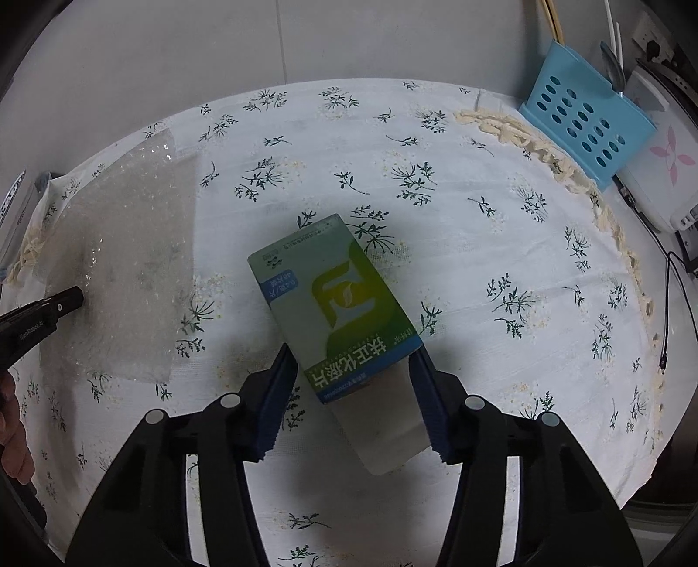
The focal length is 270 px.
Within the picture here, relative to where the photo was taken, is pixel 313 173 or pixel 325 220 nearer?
pixel 325 220

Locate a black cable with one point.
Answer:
[668, 305]

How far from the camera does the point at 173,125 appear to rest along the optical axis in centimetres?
22.1

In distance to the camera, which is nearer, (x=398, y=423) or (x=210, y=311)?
(x=398, y=423)

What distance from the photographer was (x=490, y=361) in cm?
14.9

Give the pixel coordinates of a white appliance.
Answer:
(663, 166)

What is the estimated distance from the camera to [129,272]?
0.520 ft

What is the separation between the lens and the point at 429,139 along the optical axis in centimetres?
21.7

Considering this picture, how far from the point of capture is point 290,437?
12.9 cm

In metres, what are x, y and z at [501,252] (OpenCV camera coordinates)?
(0.108, -0.024, 0.177)

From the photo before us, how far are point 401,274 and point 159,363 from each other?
6.75 inches

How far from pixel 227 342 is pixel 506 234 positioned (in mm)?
211

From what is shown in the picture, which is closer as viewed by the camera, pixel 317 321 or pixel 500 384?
pixel 317 321

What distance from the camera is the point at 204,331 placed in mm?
148

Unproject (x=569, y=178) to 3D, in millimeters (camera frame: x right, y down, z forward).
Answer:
(232, -116, 206)

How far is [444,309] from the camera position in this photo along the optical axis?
6.31 inches

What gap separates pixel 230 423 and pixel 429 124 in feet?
0.915

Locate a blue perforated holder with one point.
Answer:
[585, 127]

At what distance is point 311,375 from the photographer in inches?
3.87

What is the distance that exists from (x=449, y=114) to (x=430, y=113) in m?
0.024
